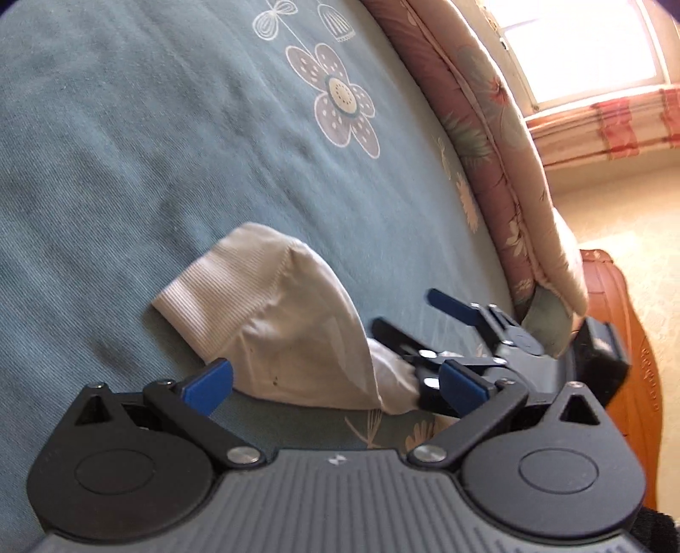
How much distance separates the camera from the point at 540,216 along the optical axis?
31.32 inches

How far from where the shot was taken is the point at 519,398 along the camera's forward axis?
0.251 feet

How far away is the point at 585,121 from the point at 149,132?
100.89 inches

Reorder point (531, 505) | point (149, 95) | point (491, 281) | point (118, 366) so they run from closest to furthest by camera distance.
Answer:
point (531, 505) → point (118, 366) → point (149, 95) → point (491, 281)

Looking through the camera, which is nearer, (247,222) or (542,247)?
(247,222)

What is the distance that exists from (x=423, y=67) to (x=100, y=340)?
804 mm

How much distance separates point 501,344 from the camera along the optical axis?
22.4cm

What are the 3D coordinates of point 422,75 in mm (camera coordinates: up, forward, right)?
(513, 622, 209)

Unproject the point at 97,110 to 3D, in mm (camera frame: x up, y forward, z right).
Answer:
(100, 119, -135)

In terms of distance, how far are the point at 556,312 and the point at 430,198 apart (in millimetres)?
819

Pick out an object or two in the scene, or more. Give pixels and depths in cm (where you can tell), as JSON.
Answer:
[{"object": "wooden headboard", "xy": [638, 382]}, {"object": "green pillow", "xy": [547, 323], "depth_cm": 91.2}, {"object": "window", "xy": [585, 52]}]

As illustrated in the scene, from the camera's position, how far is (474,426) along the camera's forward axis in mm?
68

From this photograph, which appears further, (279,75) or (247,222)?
(279,75)

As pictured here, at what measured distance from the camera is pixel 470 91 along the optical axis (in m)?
0.63

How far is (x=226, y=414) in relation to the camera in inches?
6.27

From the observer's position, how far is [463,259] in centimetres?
57.1

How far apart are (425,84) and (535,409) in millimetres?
790

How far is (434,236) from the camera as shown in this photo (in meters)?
0.46
